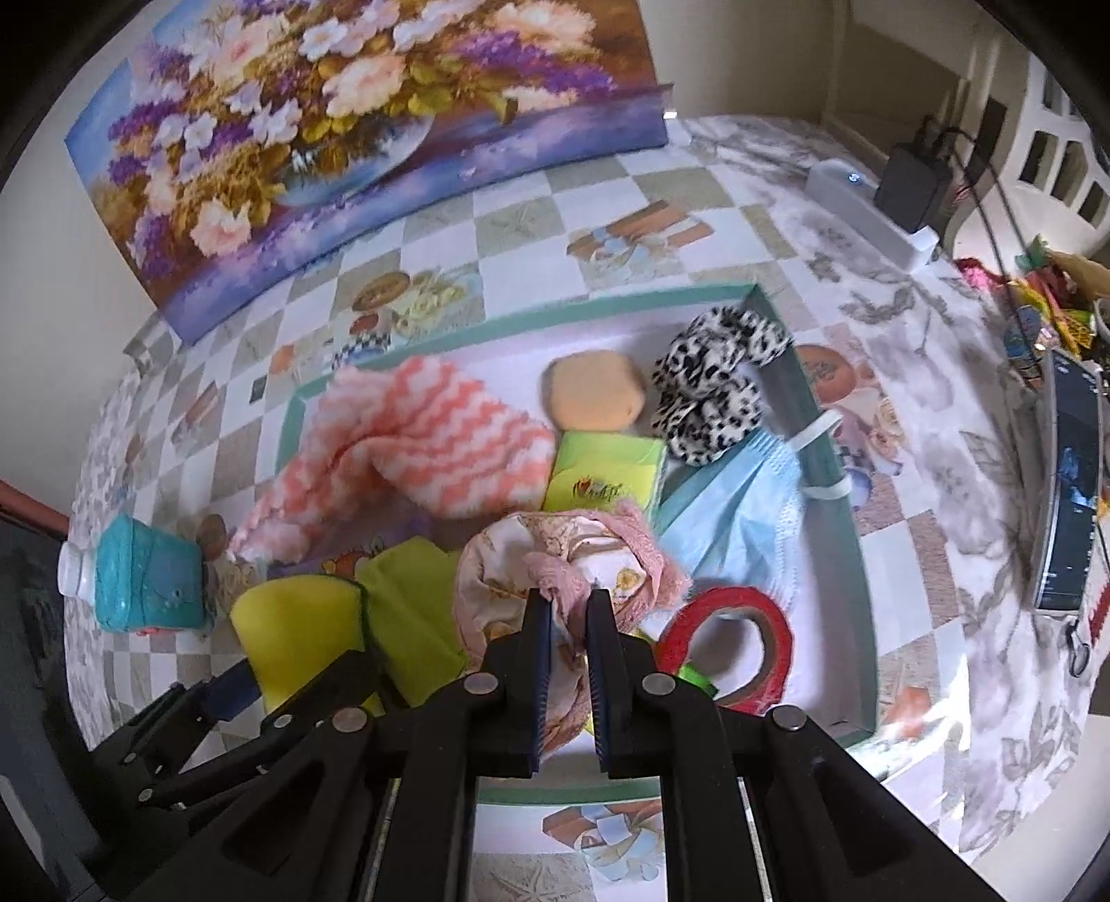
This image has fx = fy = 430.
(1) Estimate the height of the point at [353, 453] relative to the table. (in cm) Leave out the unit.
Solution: 5
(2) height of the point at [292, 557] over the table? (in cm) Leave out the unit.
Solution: 3
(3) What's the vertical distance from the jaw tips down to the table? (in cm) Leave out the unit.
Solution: 7
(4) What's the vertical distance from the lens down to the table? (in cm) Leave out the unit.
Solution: 20
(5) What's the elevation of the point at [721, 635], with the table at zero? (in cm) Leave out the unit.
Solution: 0
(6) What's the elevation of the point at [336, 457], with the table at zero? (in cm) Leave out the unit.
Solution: 5
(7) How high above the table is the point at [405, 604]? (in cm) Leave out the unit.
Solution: 5
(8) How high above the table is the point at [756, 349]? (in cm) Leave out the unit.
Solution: 4
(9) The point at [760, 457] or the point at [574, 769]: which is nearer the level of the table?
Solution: point at [574, 769]
